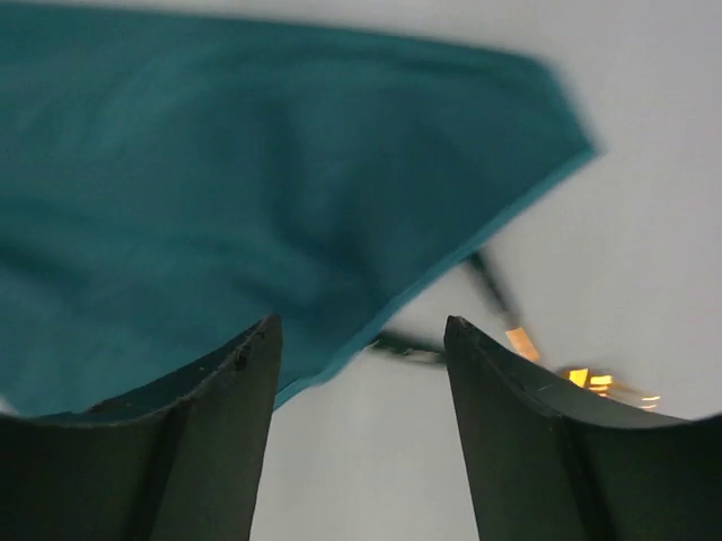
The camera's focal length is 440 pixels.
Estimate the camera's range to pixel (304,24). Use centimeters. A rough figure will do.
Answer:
28 cm.
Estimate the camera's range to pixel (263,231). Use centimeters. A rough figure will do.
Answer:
29 cm.
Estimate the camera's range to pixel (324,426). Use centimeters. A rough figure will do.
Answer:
30 cm.
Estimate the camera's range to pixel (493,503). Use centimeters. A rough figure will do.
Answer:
9 cm.
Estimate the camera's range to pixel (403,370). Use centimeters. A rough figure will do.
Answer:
30 cm.
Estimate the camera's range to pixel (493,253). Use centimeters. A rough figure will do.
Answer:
29 cm.
